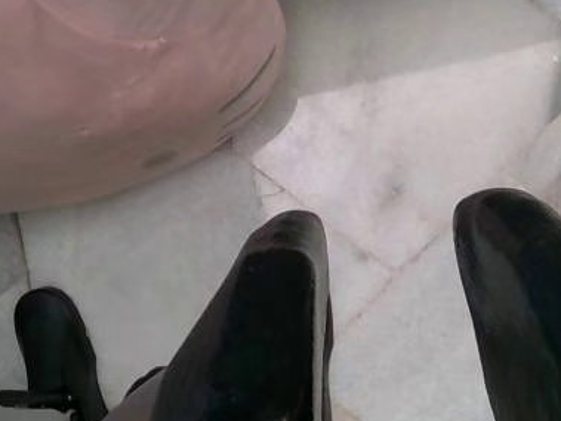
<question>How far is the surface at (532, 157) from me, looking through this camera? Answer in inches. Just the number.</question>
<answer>25</answer>
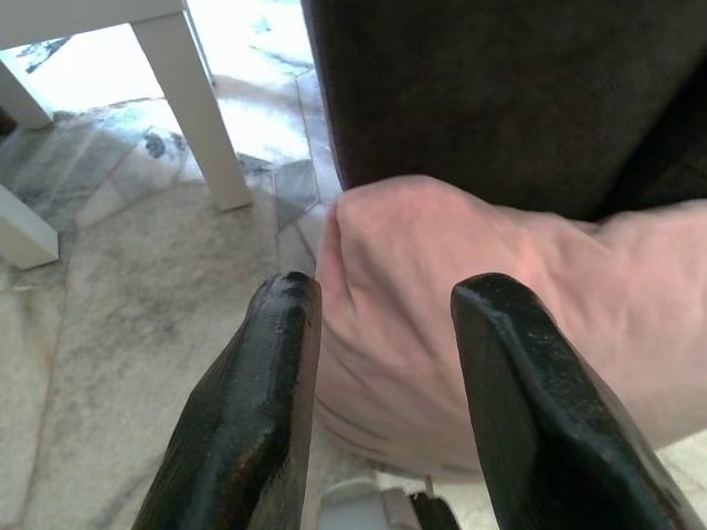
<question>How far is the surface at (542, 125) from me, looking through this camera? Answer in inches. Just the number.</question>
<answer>10</answer>
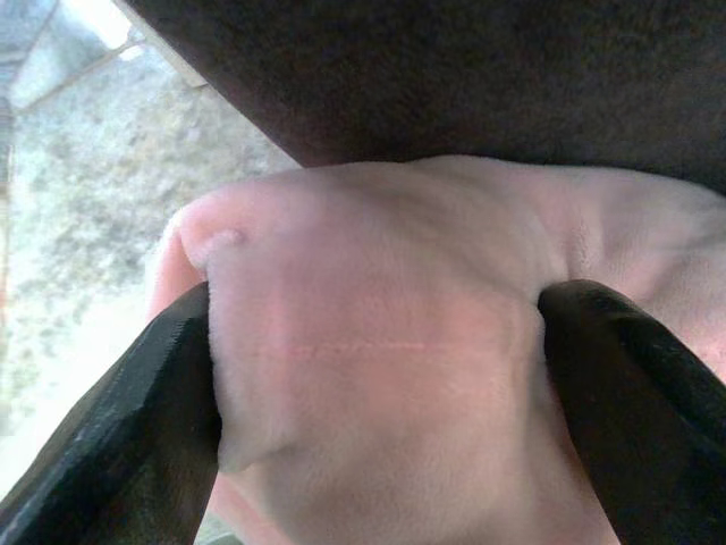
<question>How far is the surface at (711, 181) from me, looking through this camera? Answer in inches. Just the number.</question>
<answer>5</answer>
